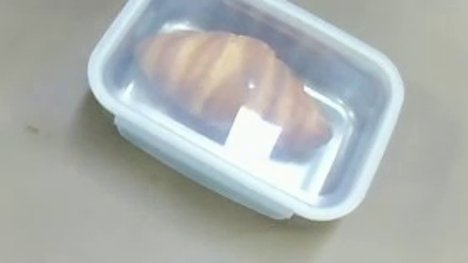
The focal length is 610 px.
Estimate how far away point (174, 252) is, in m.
0.400
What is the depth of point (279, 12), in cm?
40.8
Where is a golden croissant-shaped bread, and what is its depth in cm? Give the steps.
Location: (213, 76)
Endpoints: (137, 57), (321, 109)
Size in pixels = sqrt((321 - 137)^2 + (109 - 57)^2) = 191 px
Actual size: about 13.3 cm
Depth = focal length * actual size / size in pixels = 610 * 13.3 / 191 = 42.5 cm
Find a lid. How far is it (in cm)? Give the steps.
Location: (244, 90)
Endpoints: (111, 23), (377, 161)
Size in pixels = sqrt((377 - 111)^2 + (161 - 23)^2) = 300 px
Actual size: about 19.6 cm
Depth = focal length * actual size / size in pixels = 610 * 19.6 / 300 = 39.9 cm
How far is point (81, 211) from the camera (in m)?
0.405
